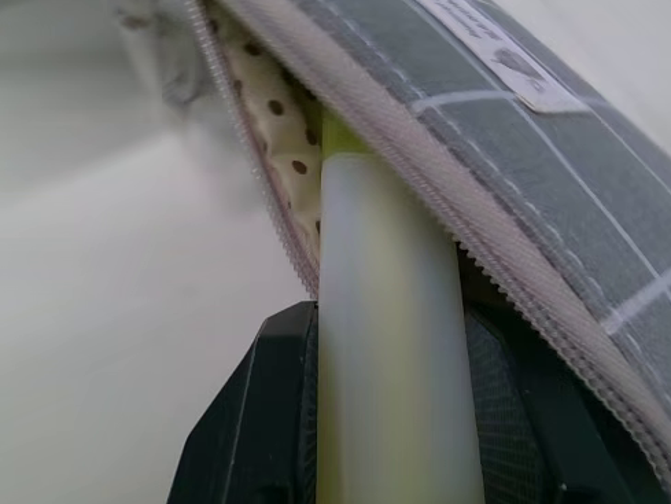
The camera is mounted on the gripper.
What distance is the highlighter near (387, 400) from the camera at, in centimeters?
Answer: ~7.5 cm.
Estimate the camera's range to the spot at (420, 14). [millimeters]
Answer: ~98 mm.
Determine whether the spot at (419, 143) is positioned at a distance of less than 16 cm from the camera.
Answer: Yes.
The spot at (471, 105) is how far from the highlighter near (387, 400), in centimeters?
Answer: ~4.6 cm.
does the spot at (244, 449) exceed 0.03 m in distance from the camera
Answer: Yes.
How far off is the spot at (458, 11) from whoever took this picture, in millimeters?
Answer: ~105 mm.
